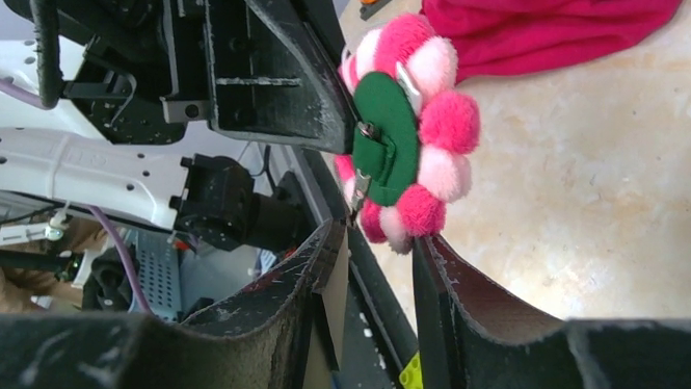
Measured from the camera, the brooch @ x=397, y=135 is 13.0 centimeters away.
